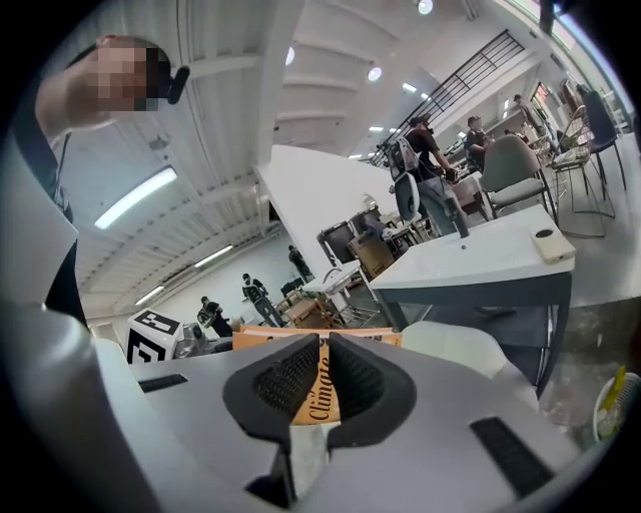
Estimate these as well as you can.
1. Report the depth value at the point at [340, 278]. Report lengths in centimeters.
I'd say 162.3 centimeters.
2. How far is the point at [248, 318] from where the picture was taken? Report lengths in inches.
174.4 inches, roughly.
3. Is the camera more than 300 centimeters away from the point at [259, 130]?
No
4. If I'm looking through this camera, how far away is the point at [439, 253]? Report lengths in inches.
It's 24.6 inches away.
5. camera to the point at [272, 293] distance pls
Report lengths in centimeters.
The point at [272, 293] sits about 475.5 centimeters away.
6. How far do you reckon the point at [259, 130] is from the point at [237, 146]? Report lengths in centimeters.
About 55.1 centimeters, straight-line.
